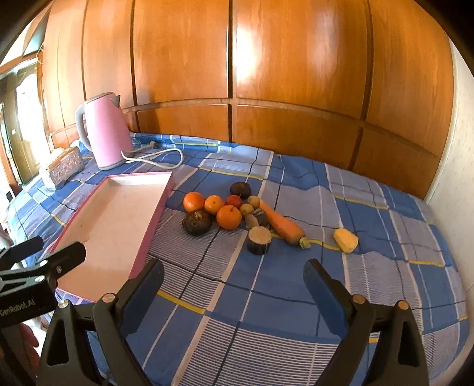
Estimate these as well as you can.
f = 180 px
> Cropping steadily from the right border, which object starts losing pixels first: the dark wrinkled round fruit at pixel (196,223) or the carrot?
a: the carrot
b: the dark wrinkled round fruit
a
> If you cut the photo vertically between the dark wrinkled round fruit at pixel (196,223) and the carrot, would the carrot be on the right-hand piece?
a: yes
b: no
a
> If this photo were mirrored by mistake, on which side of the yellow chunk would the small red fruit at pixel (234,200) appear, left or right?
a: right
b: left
a
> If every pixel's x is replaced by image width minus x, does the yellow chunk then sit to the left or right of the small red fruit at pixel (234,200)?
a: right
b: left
b
